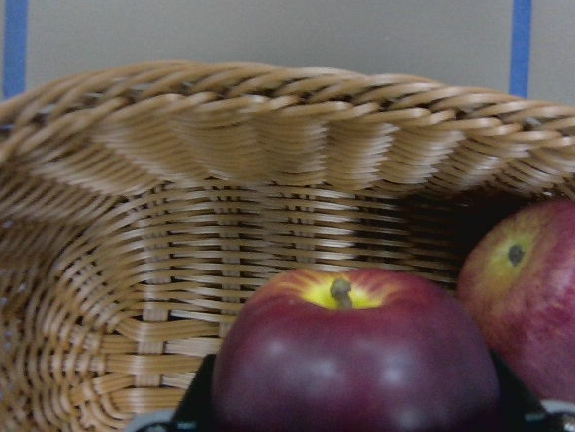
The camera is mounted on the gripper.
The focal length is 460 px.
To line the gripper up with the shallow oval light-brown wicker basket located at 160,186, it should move 7.6 cm left and 6.0 cm up.
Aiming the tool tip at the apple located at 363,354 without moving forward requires 0.3 cm right and 1.7 cm up.
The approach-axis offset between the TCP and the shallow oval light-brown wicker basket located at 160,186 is 3.9 cm.
